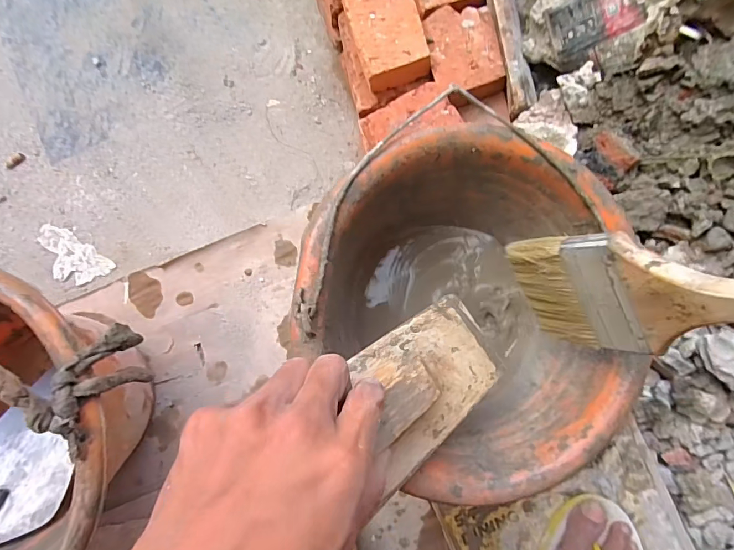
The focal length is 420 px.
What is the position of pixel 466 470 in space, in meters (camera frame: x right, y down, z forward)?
(0.067, 0.132, 0.283)

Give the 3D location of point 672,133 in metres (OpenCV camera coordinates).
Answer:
(0.311, -0.144, 0.428)

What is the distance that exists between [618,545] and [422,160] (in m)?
0.41

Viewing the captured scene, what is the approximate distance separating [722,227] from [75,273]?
0.79 meters

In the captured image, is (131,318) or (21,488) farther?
(131,318)

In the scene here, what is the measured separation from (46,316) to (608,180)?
51.0 cm

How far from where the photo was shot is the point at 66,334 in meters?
0.28

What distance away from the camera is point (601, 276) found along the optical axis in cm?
23.1

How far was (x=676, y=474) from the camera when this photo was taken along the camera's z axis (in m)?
0.47

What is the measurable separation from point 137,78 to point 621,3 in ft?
2.09

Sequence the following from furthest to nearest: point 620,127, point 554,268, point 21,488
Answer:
point 620,127
point 21,488
point 554,268

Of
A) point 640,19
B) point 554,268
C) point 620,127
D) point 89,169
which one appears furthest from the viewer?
point 89,169

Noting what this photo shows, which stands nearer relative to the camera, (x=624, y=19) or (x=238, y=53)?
(x=624, y=19)

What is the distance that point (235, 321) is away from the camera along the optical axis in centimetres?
44.6

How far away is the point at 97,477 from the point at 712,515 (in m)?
0.60

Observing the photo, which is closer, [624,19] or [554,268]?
[554,268]

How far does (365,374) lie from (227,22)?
635 mm

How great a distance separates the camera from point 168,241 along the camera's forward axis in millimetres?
612

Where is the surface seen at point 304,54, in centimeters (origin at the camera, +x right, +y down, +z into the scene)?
(-9.5, -33.2, 63.5)

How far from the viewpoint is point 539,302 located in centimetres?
28.3

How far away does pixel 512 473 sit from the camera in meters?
0.28

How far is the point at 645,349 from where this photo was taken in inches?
9.17

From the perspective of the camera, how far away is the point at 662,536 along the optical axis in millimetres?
425
